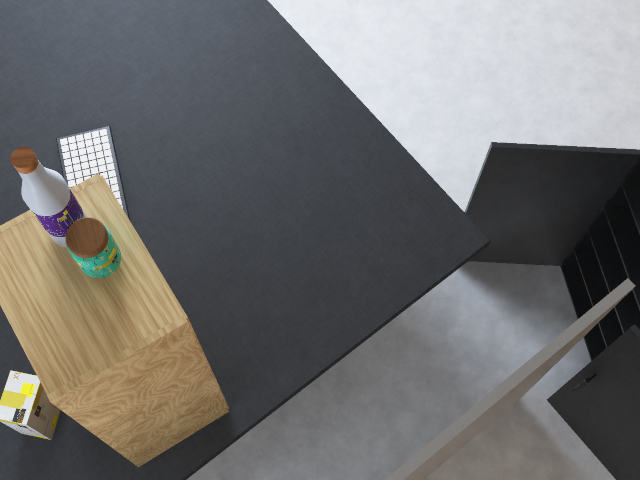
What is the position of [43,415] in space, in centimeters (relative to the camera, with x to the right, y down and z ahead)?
(-55.6, 35.3, 177.2)

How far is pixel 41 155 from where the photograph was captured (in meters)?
2.10

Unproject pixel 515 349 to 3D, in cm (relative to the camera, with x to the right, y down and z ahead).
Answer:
(58.1, 32.5, 261.8)

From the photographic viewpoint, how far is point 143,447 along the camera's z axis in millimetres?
1717

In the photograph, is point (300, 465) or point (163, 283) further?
point (300, 465)

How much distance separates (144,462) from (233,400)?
22.2 cm

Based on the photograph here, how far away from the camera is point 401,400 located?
2559mm

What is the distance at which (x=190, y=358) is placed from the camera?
4.649 ft

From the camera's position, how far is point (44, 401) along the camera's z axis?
1.76 metres

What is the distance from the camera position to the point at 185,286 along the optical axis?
197.9 cm

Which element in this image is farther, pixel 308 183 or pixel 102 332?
pixel 308 183

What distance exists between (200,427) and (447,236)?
2.294ft

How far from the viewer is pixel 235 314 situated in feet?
6.41

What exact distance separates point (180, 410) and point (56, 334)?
44.3 cm

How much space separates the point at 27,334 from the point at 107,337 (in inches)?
4.51

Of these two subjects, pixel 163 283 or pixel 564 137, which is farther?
pixel 564 137

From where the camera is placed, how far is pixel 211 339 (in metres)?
1.93
